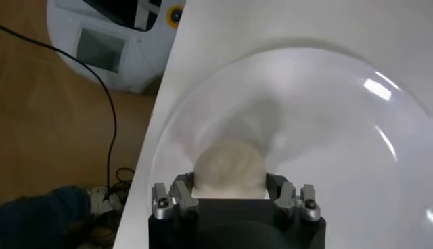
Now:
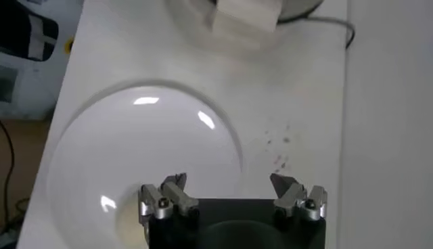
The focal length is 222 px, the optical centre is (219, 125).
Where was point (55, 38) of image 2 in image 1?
[158, 5]
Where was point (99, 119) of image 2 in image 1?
[222, 95]
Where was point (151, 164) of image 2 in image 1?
[289, 174]
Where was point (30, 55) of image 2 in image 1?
[135, 25]
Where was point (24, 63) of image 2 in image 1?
[130, 34]
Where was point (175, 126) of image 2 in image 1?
[336, 117]
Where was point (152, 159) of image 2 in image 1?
[292, 166]
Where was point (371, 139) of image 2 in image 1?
out of view
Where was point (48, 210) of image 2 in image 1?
[147, 216]
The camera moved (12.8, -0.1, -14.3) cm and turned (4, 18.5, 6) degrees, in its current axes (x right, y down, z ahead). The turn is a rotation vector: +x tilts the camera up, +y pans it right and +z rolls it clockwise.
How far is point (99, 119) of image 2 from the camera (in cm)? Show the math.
In image 1: (222, 95)
Lens distortion: small
Corrected for the turn = (222, 95) rotated by (-4, -18.5, -6) degrees = (146, 113)
Parallax in x = 146 - 99 = 47 px
Pixels from centre = 146 - 219 = -73 px
Depth = (focal length × move right - pixels from centre × move ahead) / parallax = (222 × 12.8 - (-73) × (-14.3)) / 47 = (2841.6 - 1043.9) / 47 = 1797.7 / 47 = 38.2 cm
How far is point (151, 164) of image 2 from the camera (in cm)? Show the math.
In image 1: (289, 174)
Lens distortion: small
Corrected for the turn = (289, 174) rotated by (-4, -18.5, -6) degrees = (221, 184)
Parallax in x = 221 - 151 = 70 px
Pixels from centre = 221 - 219 = 2 px
Depth = (focal length × move right - pixels from centre × move ahead) / parallax = (222 × 12.8 - 2 × (-14.3)) / 70 = (2841.6 - (-28.6)) / 70 = 2870.2 / 70 = 41.0 cm
